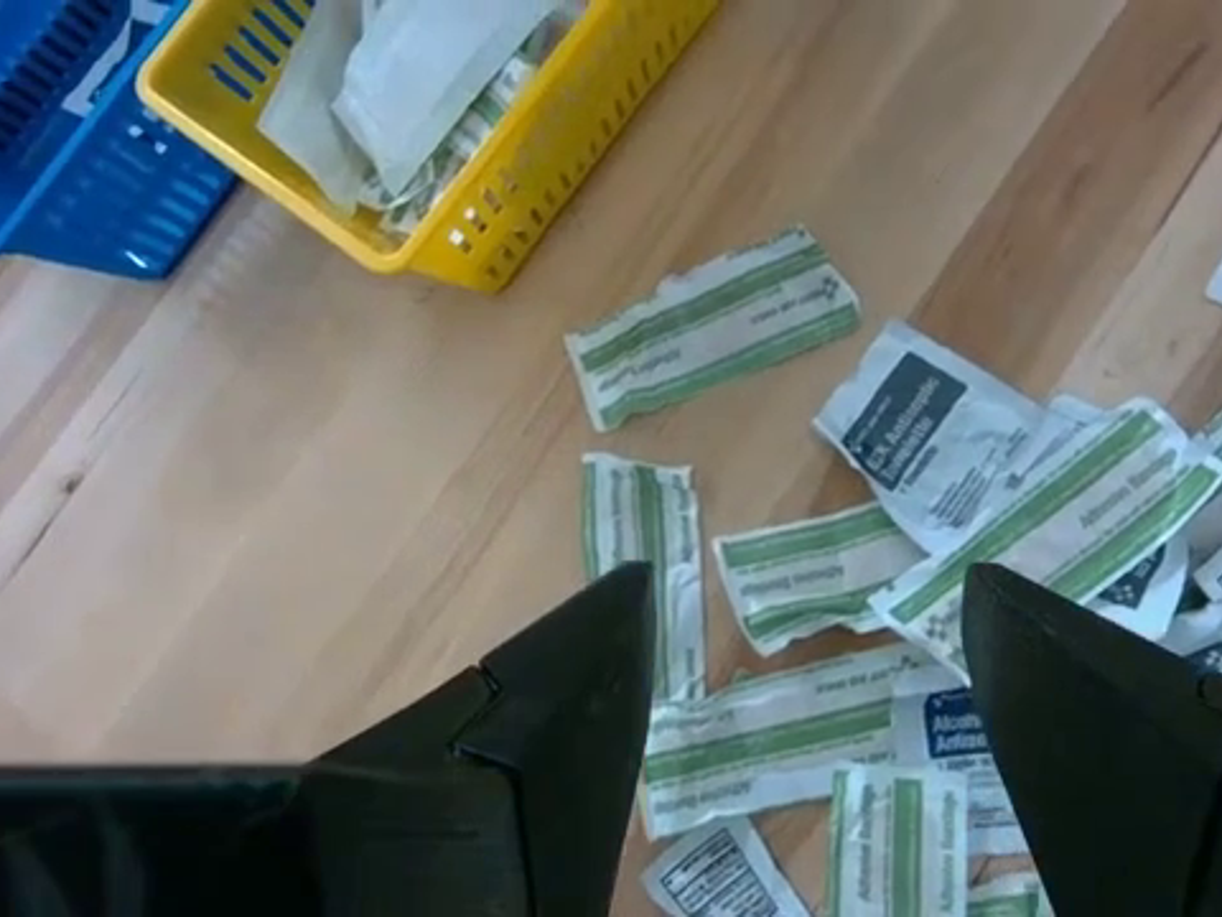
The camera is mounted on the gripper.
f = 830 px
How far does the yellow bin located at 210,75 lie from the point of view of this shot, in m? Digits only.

0.242

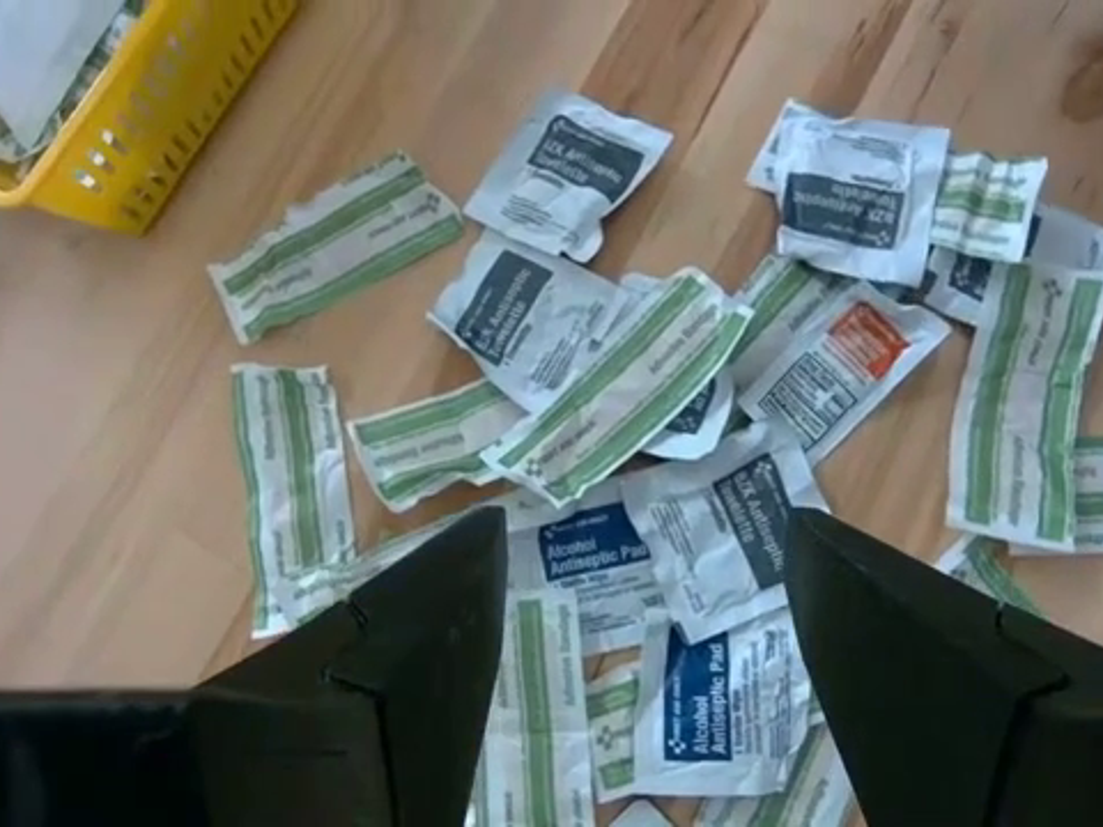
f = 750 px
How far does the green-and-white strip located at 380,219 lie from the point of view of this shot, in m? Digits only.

0.250

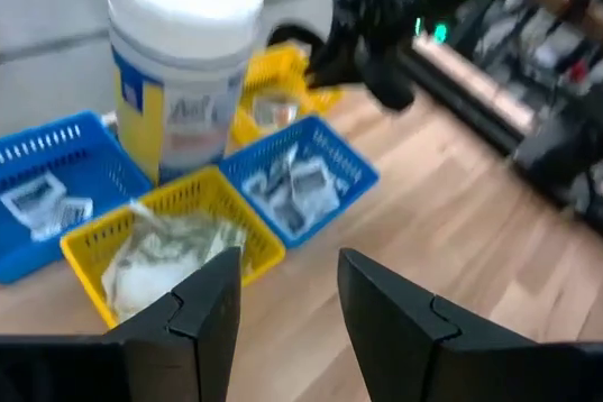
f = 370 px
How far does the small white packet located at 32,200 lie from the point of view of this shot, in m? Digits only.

0.345

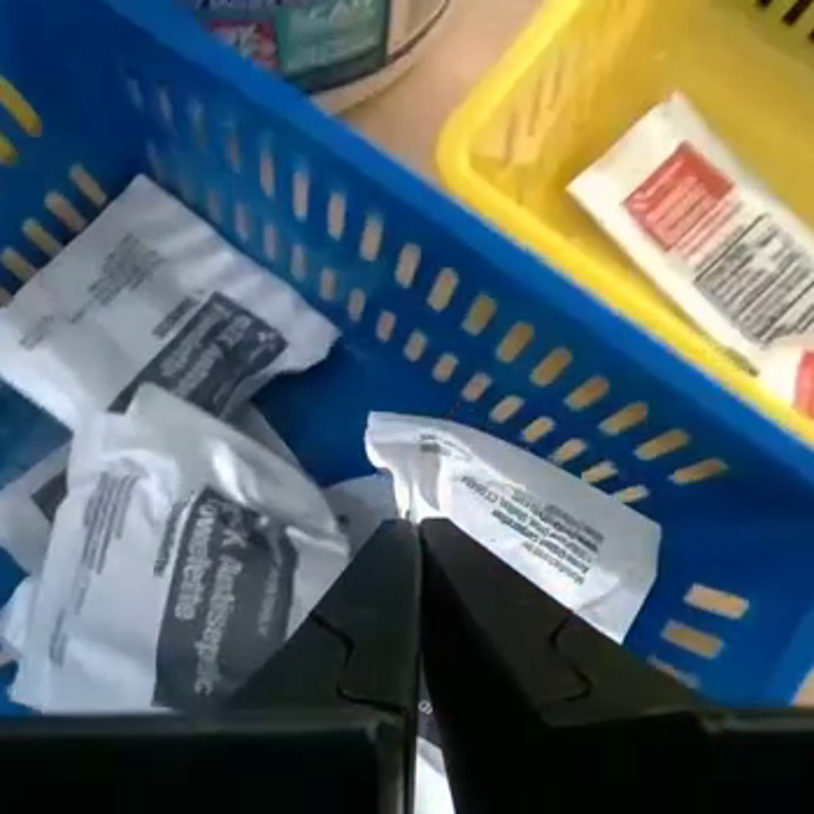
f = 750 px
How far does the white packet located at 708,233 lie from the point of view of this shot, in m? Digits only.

0.160

